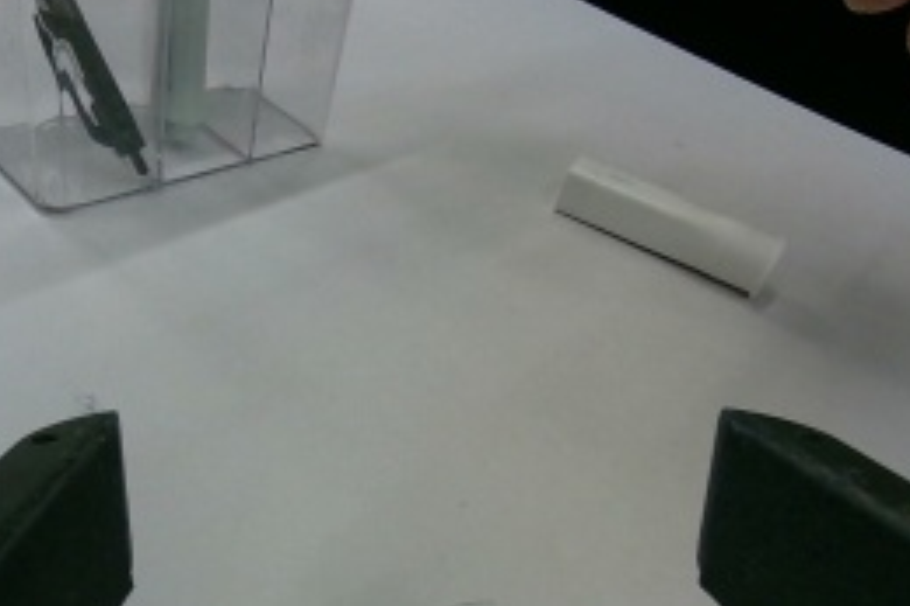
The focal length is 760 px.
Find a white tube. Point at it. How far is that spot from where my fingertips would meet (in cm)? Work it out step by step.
Where the fingertips would meet: at (421, 450), depth ≈ 11.4 cm
White tube: at (708, 243), depth ≈ 30.1 cm
Forward = object depth - fingertip depth = 30.1 - 11.4 = 18.7 cm
Right of the fingertips ≈ 13.0 cm
Down from the fingertips ≈ -7.0 cm
Total distance = √(forward² + right² + down²) = √(18.7² + 13.0² + (-7.0)²) = 23.8 cm
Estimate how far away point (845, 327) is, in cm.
31.1
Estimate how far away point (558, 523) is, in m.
0.204
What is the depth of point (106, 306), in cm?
22.7
